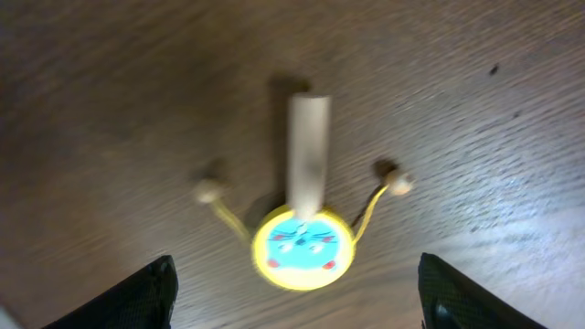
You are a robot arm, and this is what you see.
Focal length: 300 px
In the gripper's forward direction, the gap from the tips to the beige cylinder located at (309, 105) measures 2.1 inches.
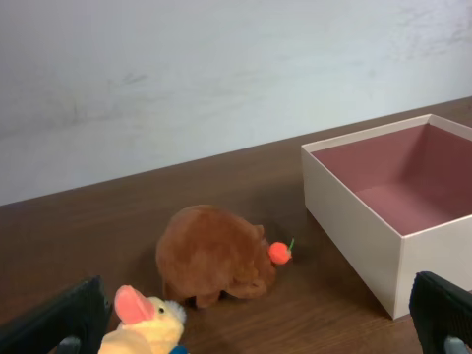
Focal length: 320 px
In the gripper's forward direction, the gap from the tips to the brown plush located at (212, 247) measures 6.2 inches.
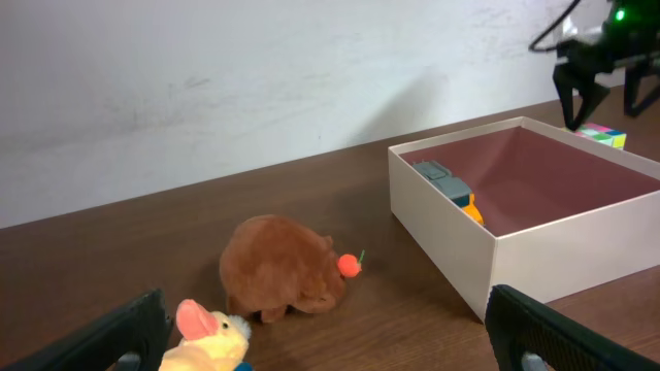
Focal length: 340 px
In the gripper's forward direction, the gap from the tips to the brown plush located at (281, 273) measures 5.9 inches.
